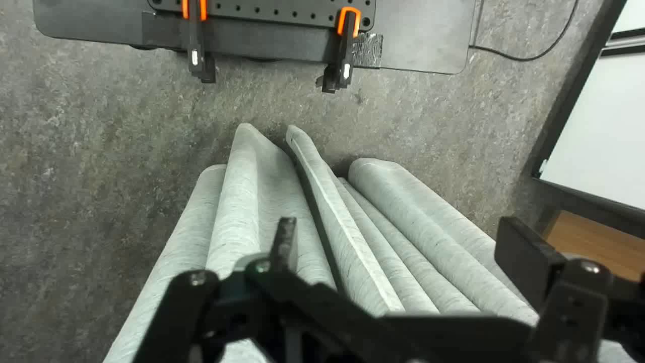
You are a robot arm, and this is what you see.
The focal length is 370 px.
Question: From the camera, how far is the point at x=97, y=145? Roughly is fine. Answer in a sentence.
Answer: The estimated depth of the point at x=97, y=145 from the camera is 1.3 metres.

Question: Kindly provide the distance between the point at x=234, y=97 and the point at x=108, y=75. Roughly is fine. Answer in a sentence.
Answer: The segment joining the point at x=234, y=97 and the point at x=108, y=75 has a length of 0.4 metres.

Question: Where along the depth axis is the point at x=155, y=191, counting from the camera? Roughly is fine. Answer in a sentence.
Answer: The z-distance from the camera to the point at x=155, y=191 is 1.3 metres.

Question: In the actual world, the point at x=104, y=69 is how far from the point at x=234, y=104? Roughly is fine. Answer in a sentence.
Answer: The actual distance between the point at x=104, y=69 and the point at x=234, y=104 is close to 0.4 metres.

Question: Give me the range from the camera to the point at x=234, y=97. Roughly is fine. Answer in a sentence.
Answer: The range from the camera to the point at x=234, y=97 is 1.3 metres.

Question: Depth of the point at x=108, y=75 from the viewer? Roughly is fine. Answer in a sentence.
Answer: From the look of it, the point at x=108, y=75 is 1.2 metres from the camera.

Question: Report the depth value at the point at x=234, y=104. Roughly is fine. Answer in a sentence.
Answer: The point at x=234, y=104 lies at roughly 1.3 metres from the camera.

